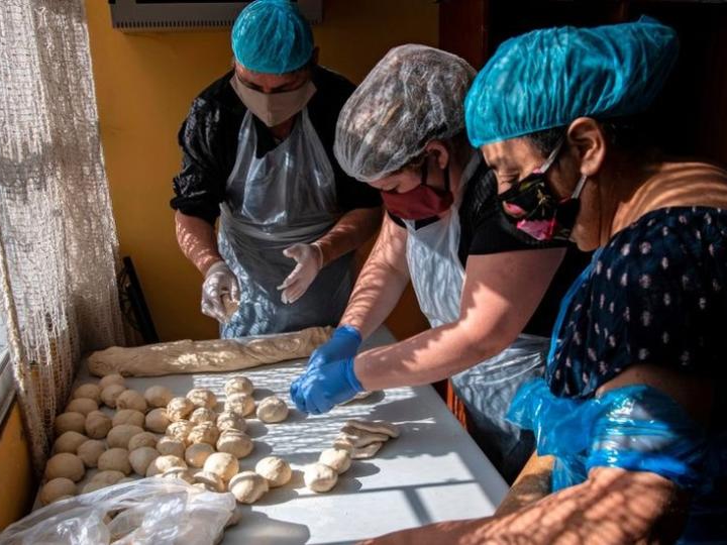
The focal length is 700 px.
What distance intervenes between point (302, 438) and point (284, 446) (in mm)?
48

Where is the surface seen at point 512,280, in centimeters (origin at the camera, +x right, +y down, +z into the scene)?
(27, 1, 126)

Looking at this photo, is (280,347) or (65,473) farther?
(280,347)

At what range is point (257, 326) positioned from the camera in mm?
2328

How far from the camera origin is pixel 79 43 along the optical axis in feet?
7.26

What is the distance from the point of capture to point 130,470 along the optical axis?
1.54m

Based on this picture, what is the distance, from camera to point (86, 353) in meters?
2.10

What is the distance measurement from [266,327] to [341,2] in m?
1.40

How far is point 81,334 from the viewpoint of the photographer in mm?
2082

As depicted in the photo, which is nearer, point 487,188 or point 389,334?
point 487,188

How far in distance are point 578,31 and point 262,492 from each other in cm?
101

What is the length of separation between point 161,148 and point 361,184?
1139mm

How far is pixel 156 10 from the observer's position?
258 cm

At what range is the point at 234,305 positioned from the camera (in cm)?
192

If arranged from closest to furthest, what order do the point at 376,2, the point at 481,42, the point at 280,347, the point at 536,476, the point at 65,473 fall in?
1. the point at 536,476
2. the point at 65,473
3. the point at 280,347
4. the point at 481,42
5. the point at 376,2

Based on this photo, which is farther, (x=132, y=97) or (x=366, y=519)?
(x=132, y=97)

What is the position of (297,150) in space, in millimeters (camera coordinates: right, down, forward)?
(-195, -358, 2068)

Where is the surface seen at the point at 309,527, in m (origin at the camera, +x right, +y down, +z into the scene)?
(-0.10, 0.47, 1.31)

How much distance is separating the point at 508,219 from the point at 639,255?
0.91 feet

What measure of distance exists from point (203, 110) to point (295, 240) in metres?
0.48

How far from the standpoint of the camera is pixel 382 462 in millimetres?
1517

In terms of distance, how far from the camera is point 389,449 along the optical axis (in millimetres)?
1569

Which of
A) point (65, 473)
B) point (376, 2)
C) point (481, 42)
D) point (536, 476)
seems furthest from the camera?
point (376, 2)
